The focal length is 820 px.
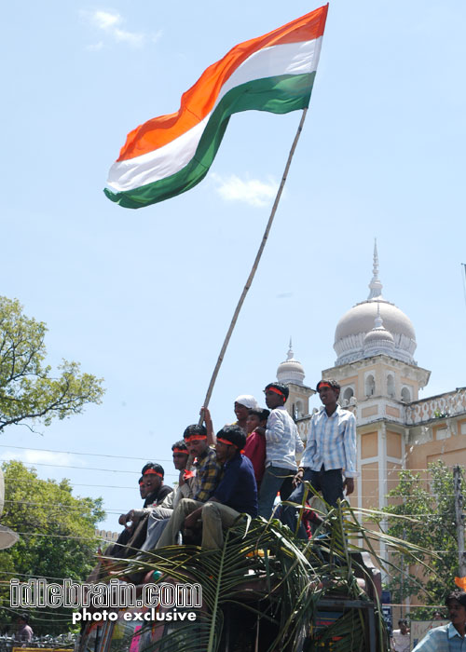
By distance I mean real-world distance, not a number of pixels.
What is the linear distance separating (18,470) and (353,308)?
19026 mm

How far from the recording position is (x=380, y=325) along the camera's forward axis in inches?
1389

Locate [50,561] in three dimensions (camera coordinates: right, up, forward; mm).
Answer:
(-6741, -8706, 30312)

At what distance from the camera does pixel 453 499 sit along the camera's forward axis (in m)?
23.0

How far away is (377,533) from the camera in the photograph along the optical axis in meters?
4.80

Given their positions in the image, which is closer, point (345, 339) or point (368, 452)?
point (368, 452)

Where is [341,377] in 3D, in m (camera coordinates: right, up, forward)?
(4.68, -2.23, 35.28)

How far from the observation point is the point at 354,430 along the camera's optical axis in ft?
22.4

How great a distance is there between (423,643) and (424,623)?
9031mm

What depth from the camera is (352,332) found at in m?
37.3

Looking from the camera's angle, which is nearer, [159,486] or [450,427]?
[159,486]

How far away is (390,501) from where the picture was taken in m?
29.4

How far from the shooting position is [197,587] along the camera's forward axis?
14.0 ft

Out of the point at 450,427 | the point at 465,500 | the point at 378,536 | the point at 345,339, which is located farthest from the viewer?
the point at 345,339

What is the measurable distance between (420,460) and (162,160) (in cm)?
2459

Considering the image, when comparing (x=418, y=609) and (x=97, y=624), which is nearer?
(x=97, y=624)

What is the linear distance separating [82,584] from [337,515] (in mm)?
1613

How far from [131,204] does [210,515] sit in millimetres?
5014

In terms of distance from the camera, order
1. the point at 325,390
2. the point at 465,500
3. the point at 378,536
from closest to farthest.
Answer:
1. the point at 378,536
2. the point at 325,390
3. the point at 465,500

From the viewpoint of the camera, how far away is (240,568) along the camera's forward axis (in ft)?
14.5

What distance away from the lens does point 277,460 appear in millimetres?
6504

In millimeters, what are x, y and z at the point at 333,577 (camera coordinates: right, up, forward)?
(553, -1392, 4523)

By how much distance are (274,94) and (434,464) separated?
20888 mm
